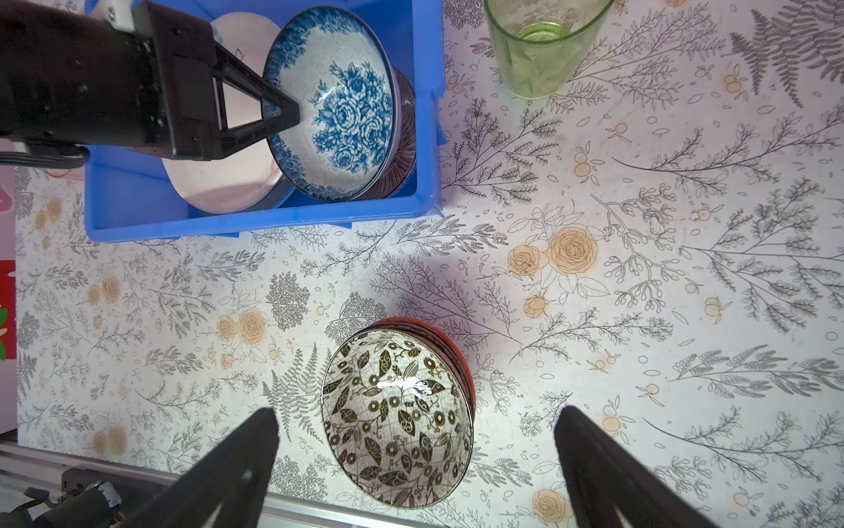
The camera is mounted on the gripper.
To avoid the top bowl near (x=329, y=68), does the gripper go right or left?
Right
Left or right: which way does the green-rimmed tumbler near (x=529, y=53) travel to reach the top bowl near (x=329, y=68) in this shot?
Left
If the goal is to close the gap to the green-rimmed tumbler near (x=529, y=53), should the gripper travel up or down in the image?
Up
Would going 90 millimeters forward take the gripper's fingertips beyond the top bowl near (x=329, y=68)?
No
